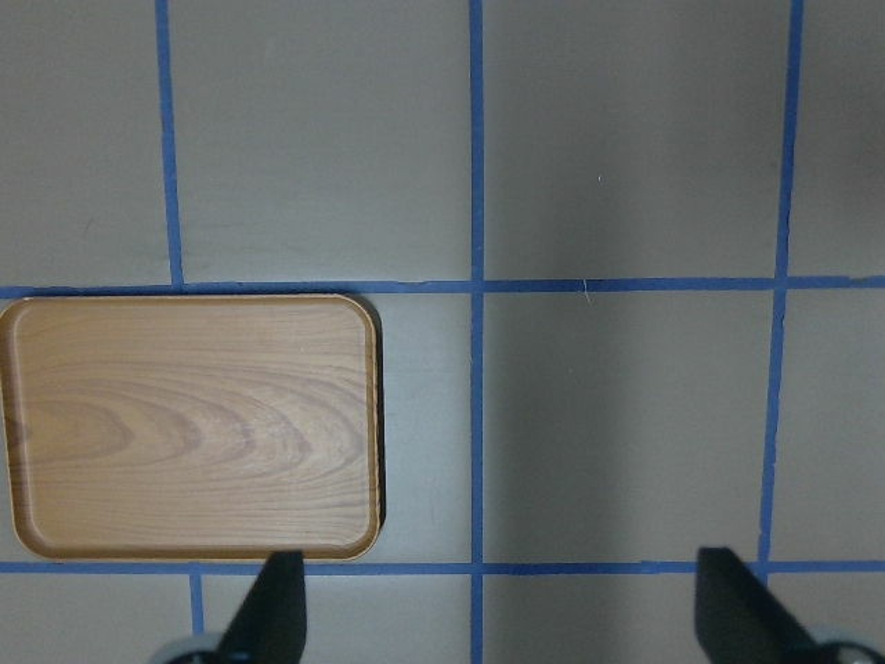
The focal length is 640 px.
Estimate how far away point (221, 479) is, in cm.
53.9
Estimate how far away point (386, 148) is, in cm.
50.5
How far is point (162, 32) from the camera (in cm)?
49.6
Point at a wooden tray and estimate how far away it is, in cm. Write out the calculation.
Pixel: (183, 428)
Endpoints: (190, 298), (190, 558)
Size in pixels = 558 - 298 = 260 px
Actual size ≈ 22.3 cm
Depth = focal length × actual size / size in pixels = 640 × 22.3 / 260 = 54.9 cm
